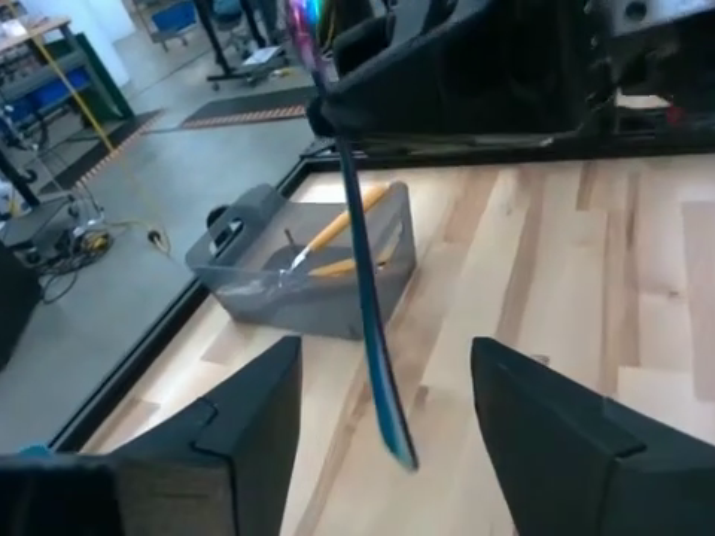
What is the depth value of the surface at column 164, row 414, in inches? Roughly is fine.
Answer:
The range from the camera to the surface at column 164, row 414 is 16 inches.
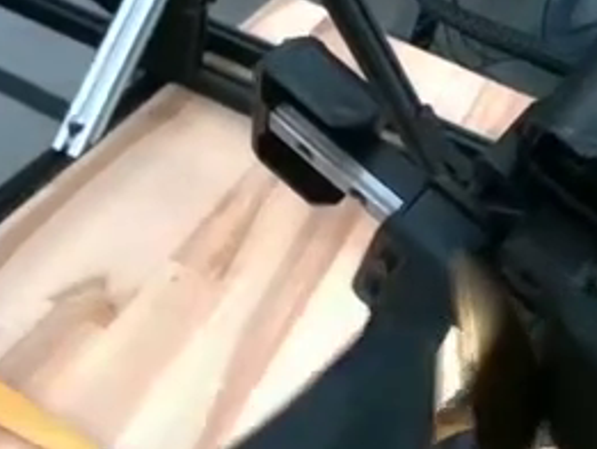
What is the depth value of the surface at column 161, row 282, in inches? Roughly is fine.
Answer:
The range from the camera to the surface at column 161, row 282 is 19 inches.
